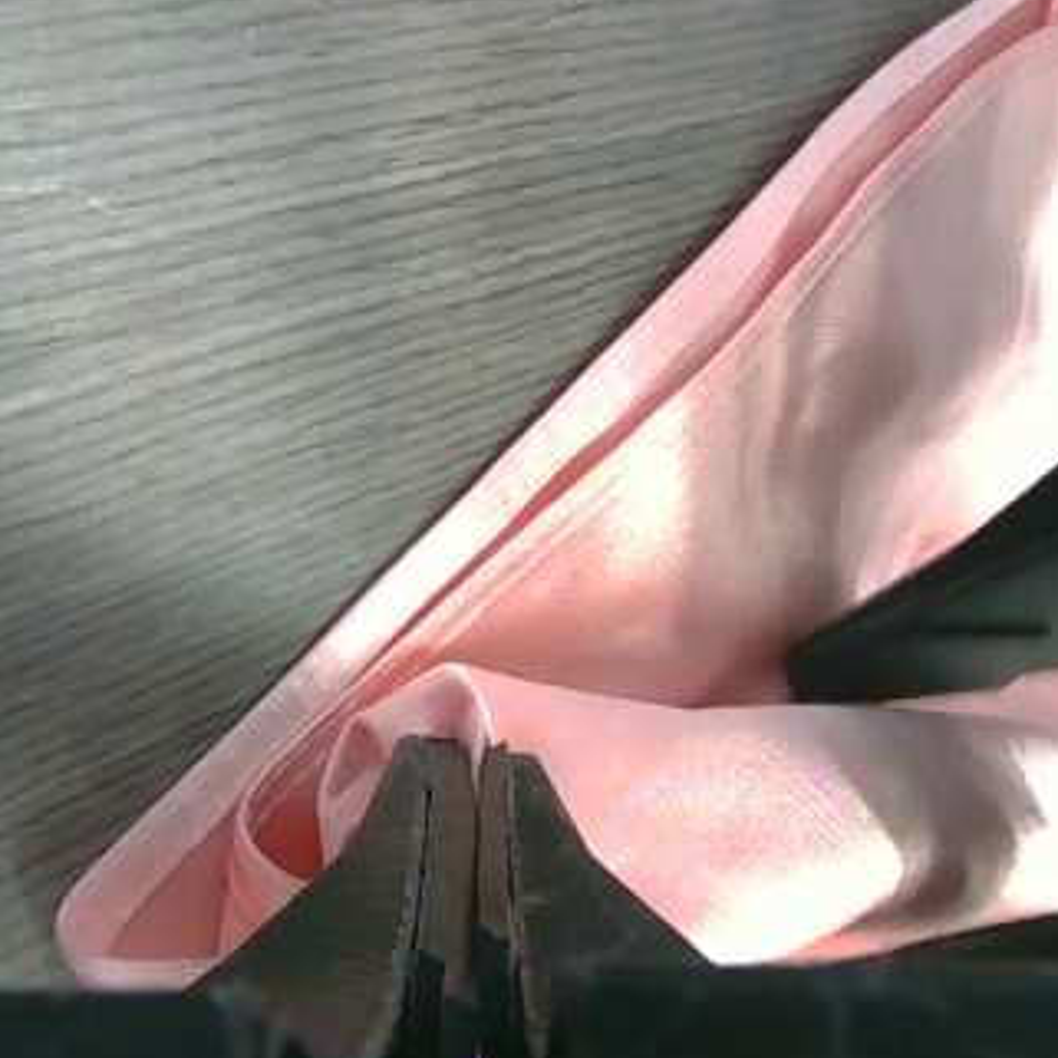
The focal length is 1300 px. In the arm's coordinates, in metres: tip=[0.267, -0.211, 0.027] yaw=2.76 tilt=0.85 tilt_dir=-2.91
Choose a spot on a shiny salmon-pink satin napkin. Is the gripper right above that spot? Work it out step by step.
Shiny salmon-pink satin napkin: pixel (875, 360)
Going straight down, the gripper lands at: (395, 729)
Error right in the image ≈ 0.103 m
Error up in the image ≈ 0.028 m
Image right, in the arm's axes = (cos(yaw), sin(yaw)) = (cos(2.76), sin(2.76)) = (-0.928, 0.372)
Image up, in the arm's axes = (-sin(yaw), cos(yaw)) = (-0.372, -0.928)
Move = error right · image right + error up · image up = 0.103 · (-0.928, 0.372) + 0.028 · (-0.372, -0.928) = (-0.106, 0.012) m
Goal = tip + move = (0.267, -0.211) + (-0.106, 0.012) = (0.161, -0.199) m
Length of the move = √((-0.106)² + 0.012²) = 0.107 m
Lined up (within 0.02 m)? 0.107 ≥ 0.02, so no
